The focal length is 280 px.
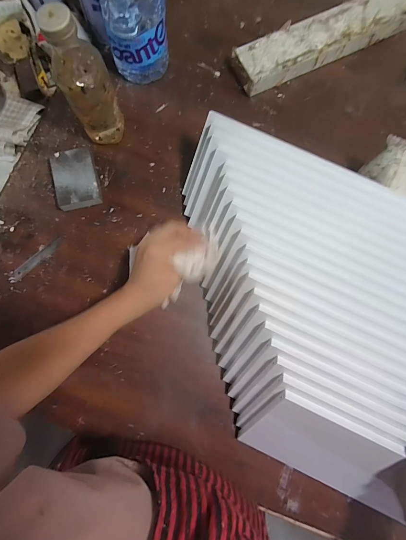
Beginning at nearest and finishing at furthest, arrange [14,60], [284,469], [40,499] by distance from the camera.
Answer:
[40,499] < [284,469] < [14,60]

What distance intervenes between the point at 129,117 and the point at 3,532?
1.845ft

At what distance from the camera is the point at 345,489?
0.43 metres

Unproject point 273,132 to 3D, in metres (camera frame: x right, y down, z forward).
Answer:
(0.135, -0.265, 0.527)

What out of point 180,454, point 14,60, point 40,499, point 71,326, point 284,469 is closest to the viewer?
point 40,499

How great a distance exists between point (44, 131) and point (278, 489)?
0.72 metres

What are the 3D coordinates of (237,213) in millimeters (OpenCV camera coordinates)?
(47, -78, 379)

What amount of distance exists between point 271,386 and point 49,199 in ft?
1.55

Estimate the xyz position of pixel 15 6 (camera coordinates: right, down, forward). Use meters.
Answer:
(-0.350, -0.490, 0.475)

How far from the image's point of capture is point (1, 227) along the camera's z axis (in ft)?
1.55

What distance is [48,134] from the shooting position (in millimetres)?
496

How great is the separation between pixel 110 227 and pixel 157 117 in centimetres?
23.2

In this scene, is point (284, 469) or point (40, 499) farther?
point (284, 469)

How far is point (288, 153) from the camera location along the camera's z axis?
385 mm

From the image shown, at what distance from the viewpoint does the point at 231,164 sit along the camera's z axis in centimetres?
38.8

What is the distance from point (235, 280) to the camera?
1.303ft

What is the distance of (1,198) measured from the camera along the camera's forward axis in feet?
1.58

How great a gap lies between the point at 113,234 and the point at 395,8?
702mm

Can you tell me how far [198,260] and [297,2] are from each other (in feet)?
2.07

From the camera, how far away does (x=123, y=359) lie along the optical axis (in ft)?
1.48

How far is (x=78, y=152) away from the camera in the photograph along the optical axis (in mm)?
465

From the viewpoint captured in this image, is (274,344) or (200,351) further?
(200,351)

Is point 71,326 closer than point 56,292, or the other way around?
point 71,326
